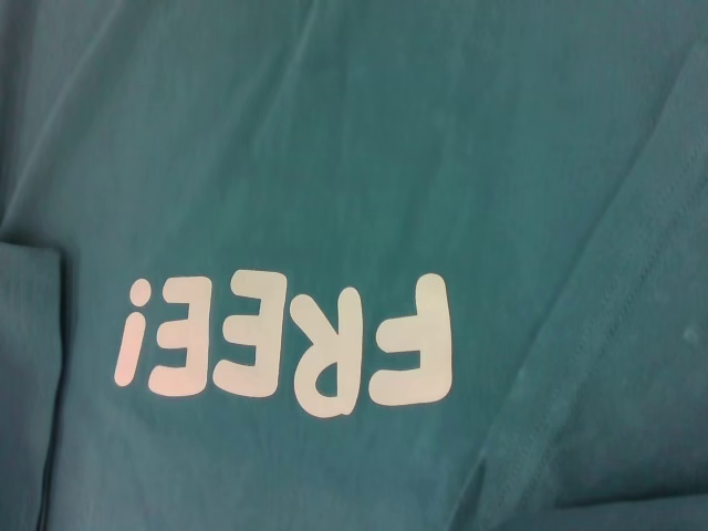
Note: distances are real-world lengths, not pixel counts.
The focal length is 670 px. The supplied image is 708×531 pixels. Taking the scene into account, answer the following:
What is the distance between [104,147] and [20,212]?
71mm

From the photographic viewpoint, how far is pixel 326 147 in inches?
11.58

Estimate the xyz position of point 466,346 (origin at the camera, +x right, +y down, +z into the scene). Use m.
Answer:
(0.038, 0.029, 0.244)

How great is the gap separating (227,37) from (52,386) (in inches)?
7.94

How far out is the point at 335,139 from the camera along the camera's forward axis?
0.960 feet

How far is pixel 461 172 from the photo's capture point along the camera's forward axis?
25.9cm

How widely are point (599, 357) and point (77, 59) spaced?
1.117 feet

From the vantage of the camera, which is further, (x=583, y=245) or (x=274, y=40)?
(x=274, y=40)

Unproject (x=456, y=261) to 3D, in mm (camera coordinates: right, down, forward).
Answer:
(36, -2, 253)

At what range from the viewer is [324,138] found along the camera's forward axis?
0.971 feet

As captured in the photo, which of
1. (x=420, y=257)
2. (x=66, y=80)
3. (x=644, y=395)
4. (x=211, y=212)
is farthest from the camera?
(x=66, y=80)

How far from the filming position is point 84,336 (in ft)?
1.152

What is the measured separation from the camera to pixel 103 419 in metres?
0.332

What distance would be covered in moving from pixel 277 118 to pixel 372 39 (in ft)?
0.186

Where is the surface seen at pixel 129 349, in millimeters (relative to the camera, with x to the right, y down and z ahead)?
(-114, 40, 333)

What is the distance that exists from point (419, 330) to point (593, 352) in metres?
0.064

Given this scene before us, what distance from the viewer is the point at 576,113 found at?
24.0cm

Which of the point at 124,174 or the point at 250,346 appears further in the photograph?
the point at 124,174

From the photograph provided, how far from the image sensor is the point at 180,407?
309 millimetres

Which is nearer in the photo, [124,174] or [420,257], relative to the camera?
[420,257]

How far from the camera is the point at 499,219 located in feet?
0.810

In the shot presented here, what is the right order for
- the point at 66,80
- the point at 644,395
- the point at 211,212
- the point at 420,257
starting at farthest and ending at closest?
the point at 66,80, the point at 211,212, the point at 420,257, the point at 644,395

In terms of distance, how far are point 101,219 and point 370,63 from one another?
172mm
